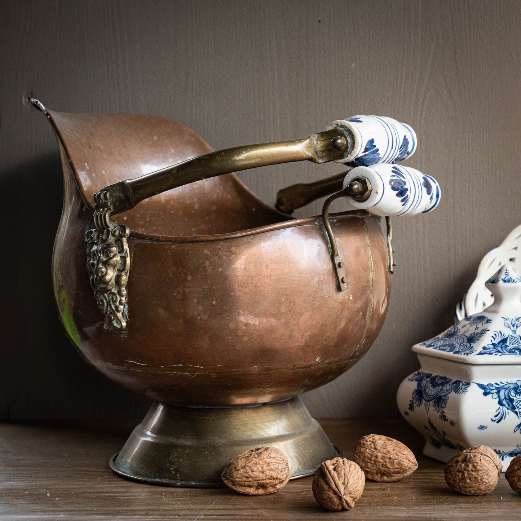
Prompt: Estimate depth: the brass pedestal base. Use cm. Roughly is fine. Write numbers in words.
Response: fifty-nine centimetres

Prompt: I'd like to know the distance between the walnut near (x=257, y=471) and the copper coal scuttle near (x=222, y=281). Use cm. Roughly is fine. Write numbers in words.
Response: twelve centimetres

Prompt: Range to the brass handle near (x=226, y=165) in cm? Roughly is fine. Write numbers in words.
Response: fifty-four centimetres

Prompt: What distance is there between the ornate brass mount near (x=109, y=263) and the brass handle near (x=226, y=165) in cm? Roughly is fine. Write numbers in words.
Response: nine centimetres

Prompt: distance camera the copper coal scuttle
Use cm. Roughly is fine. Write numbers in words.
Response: fifty-five centimetres

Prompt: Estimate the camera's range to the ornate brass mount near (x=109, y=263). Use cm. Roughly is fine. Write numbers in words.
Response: fifty-six centimetres

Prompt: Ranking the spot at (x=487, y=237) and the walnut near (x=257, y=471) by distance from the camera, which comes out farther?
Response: the spot at (x=487, y=237)

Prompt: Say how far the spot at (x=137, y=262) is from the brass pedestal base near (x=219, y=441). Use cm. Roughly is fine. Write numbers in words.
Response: thirteen centimetres

